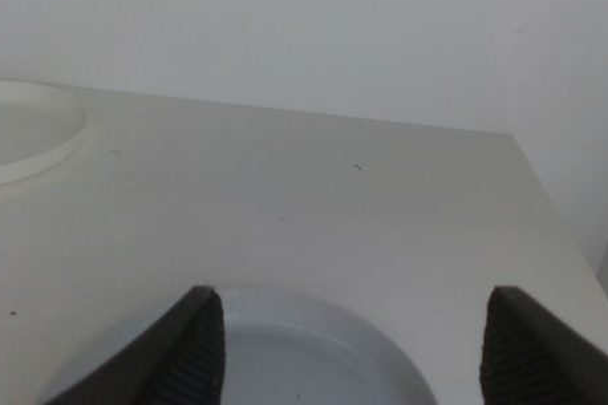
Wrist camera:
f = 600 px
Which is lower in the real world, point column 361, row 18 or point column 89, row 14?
point column 89, row 14
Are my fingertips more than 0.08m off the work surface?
yes
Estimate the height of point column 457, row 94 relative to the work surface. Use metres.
about 0.039m
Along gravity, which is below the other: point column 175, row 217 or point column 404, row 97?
point column 175, row 217
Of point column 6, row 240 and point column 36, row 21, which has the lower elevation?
point column 6, row 240
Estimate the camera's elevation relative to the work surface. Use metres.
about 0.253m
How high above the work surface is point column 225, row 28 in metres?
about 0.082m
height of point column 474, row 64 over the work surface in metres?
about 0.074m
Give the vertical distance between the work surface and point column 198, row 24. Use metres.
about 0.082m
